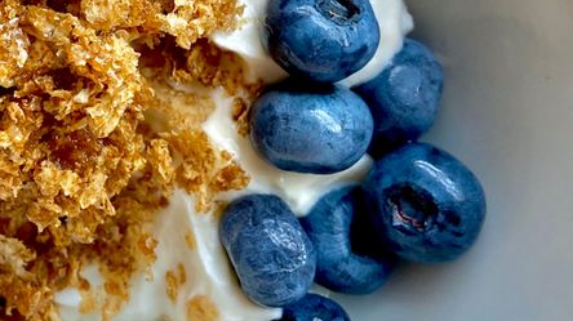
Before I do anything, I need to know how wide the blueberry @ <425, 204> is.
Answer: 0.016 metres
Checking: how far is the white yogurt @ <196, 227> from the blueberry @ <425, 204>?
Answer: 0.030 metres
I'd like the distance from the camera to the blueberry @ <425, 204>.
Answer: 0.216 metres
